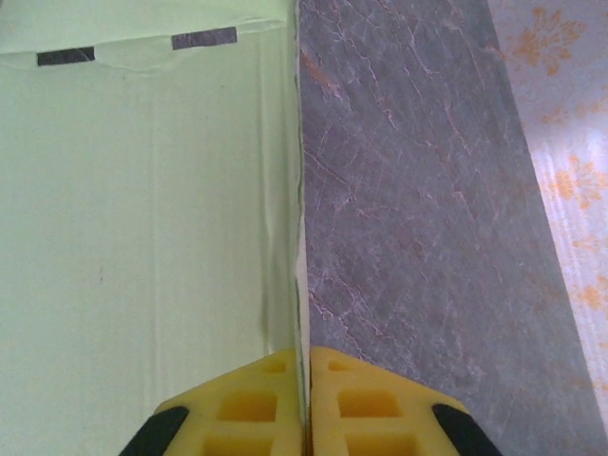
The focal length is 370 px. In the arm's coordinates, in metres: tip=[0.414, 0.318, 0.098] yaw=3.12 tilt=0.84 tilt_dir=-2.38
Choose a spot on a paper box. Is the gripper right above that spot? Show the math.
Paper box: at (150, 182)
Going straight down, the gripper lands at: (202, 328)
Gap right in the image ≈ -0.021 m
Gap up in the image ≈ 0.057 m
Image right, in the arm's axes = (cos(yaw), sin(yaw)) = (cos(3.12), sin(3.12)) = (-1.000, 0.022)
Image up, in the arm's axes = (-sin(yaw), cos(yaw)) = (-0.022, -1.000)
Move = gap right × image right + gap up × image up = -0.021 × (-1.000, 0.022) + 0.057 × (-0.022, -1.000) = (0.020, -0.057) m
Target = tip + move = (0.414, 0.318) + (0.020, -0.057) = (0.434, 0.261) m
Length of the move = √(0.020² + (-0.057)²) = 0.060 m
Lined up (within 0.02 m)? 0.060 ≥ 0.02, so no
